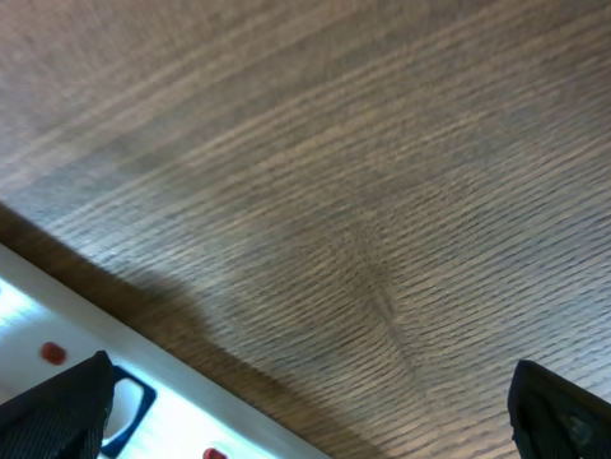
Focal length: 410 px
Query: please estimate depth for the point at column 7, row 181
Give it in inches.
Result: 5.3 inches
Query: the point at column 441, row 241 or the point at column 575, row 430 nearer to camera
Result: The point at column 575, row 430
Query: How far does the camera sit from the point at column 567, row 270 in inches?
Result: 4.9 inches
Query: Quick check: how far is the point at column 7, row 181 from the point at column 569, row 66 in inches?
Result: 7.1 inches
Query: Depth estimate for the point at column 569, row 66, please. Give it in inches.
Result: 4.8 inches
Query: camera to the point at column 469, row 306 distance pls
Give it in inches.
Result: 5.0 inches
